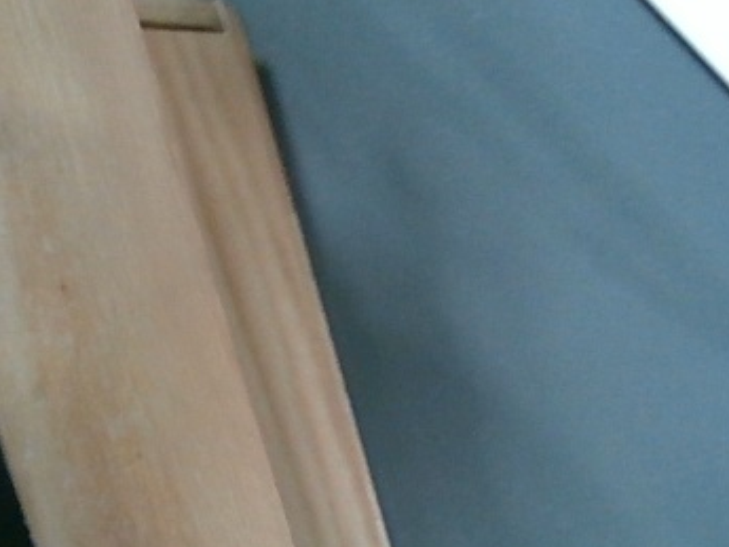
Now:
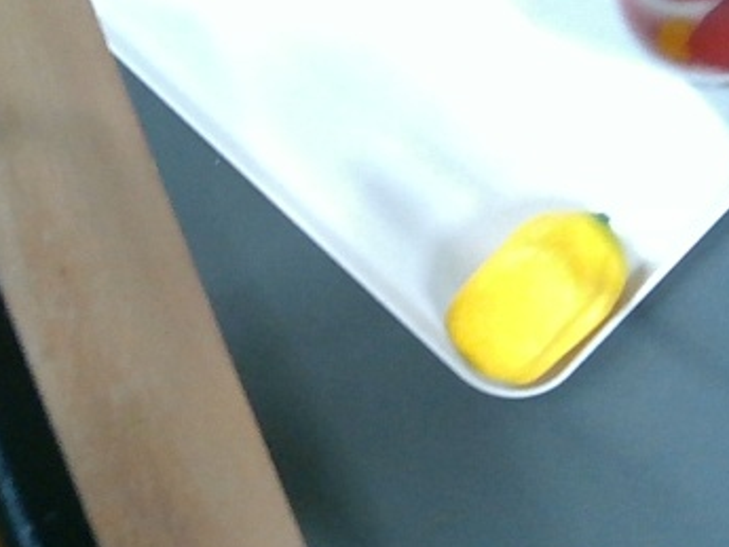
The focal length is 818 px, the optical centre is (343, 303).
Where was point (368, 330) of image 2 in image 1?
out of view
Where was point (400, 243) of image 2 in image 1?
out of view
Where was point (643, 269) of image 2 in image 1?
out of view
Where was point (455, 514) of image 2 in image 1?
out of view
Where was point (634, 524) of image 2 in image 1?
out of view
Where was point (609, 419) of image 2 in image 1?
out of view
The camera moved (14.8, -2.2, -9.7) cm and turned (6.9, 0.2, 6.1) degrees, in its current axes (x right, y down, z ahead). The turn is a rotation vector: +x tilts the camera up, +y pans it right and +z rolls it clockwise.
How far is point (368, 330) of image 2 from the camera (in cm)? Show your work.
Match in image 1: out of view, so can't triangulate
Estimated depth ~ 40.5 cm
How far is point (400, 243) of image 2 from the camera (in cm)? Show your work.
Match in image 1: out of view, so can't triangulate
Estimated depth ~ 38.6 cm
